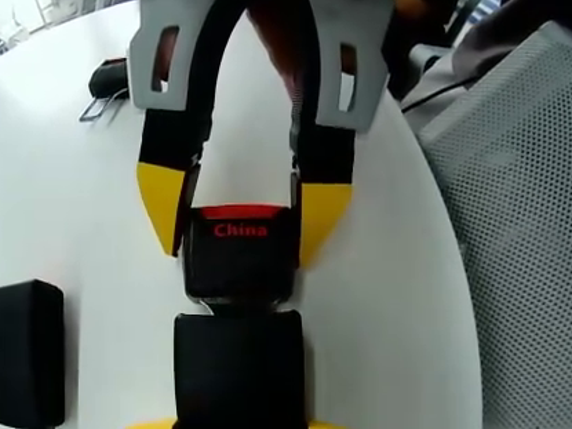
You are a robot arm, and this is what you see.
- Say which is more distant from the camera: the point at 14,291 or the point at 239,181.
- The point at 239,181.
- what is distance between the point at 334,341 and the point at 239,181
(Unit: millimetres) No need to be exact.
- 103 mm.
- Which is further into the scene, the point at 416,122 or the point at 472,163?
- The point at 416,122.
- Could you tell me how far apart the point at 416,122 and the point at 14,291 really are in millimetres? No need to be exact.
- 305 mm.
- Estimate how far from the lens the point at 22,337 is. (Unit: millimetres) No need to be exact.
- 83 mm.
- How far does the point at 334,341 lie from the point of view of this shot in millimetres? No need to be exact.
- 130 mm.
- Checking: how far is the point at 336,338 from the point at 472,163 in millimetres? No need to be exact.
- 161 mm.
